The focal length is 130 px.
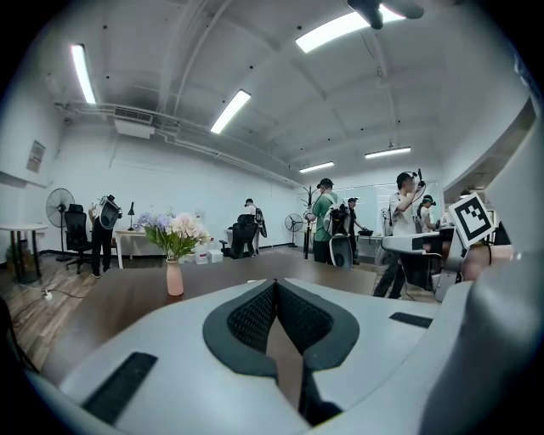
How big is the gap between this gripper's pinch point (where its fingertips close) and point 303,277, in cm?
58.0

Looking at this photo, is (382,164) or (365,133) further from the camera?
(382,164)

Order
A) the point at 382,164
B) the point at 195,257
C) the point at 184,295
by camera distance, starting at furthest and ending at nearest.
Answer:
the point at 382,164 > the point at 195,257 > the point at 184,295

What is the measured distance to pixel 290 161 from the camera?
15.348ft

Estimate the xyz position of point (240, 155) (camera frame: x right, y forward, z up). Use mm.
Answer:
(-1029, 3719, 1889)

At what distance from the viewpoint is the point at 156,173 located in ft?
7.37

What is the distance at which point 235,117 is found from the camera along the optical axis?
8.891ft

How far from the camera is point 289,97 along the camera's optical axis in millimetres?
2147

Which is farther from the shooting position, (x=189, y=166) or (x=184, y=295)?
(x=189, y=166)

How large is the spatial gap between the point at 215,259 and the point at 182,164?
2.42m

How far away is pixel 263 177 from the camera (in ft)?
14.86

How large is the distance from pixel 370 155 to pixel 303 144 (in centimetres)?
208.4

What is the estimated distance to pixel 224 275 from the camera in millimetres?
577

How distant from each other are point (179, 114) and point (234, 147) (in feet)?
5.80

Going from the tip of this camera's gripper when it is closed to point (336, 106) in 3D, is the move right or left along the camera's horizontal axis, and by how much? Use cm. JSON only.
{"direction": "right", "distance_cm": 142.9}

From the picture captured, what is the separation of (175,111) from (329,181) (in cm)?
335.4

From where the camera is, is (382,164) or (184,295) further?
(382,164)

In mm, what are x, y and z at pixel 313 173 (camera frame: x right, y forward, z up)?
(1672, 5106, 1756)

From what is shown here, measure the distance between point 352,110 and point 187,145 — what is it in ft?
12.87

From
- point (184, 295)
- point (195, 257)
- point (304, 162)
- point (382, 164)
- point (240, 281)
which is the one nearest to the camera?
point (184, 295)

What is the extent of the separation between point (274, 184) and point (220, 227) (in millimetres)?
2654

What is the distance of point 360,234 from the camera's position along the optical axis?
9.803 ft

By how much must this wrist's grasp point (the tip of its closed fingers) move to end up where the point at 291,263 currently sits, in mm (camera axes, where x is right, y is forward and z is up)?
(117, 710, -268)

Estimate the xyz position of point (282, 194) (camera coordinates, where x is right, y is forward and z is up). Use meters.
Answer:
(0.384, 5.187, 0.845)

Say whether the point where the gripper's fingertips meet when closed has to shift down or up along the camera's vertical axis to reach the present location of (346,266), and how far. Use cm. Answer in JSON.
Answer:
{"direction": "down", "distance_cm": 55.2}

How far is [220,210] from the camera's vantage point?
3.36 metres

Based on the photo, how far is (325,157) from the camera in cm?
440.4
